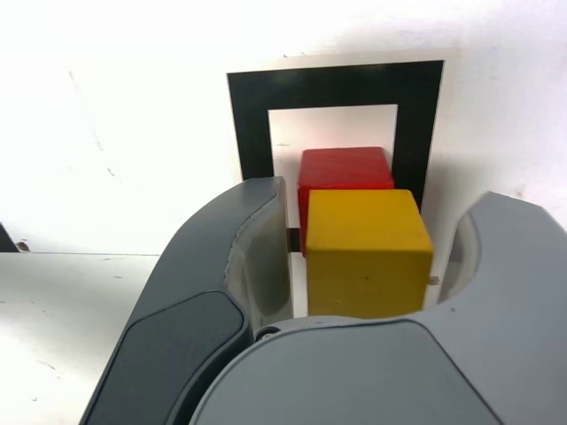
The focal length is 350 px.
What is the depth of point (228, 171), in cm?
19.0
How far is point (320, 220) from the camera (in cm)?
12.4
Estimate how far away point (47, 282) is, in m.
0.256
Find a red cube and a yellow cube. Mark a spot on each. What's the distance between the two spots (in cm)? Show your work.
Red cube: at (337, 167), depth ≈ 15.7 cm
Yellow cube: at (368, 243), depth ≈ 11.2 cm
Gap across the image ≈ 3.1 cm
Depth gap = 15.7 − 11.2 = 4.5 cm
Straight-line distance = √(gap across the image² + depth gap²) = √(3.1² + 4.5²) = 5.5 cm
